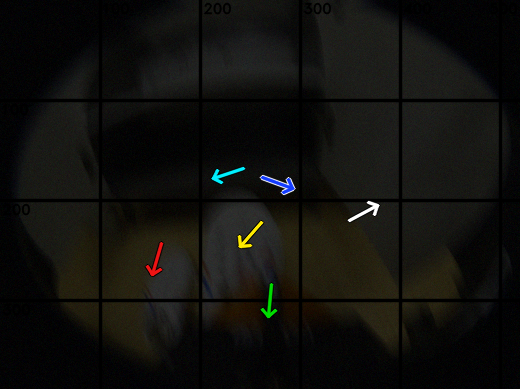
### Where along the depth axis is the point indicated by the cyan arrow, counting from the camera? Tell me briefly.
Somewhere near 12.6 inches.

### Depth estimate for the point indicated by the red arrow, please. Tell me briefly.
It's 9.3 inches away.

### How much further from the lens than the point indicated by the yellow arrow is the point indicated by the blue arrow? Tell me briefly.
About 13.4 inches further away.

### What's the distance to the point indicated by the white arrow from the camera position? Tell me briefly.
About 6.2 inches from the camera.

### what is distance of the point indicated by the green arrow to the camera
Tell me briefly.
That's 3.0 inches.

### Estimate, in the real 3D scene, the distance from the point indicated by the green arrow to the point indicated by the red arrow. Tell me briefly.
About 10.6 inches, straight-line.

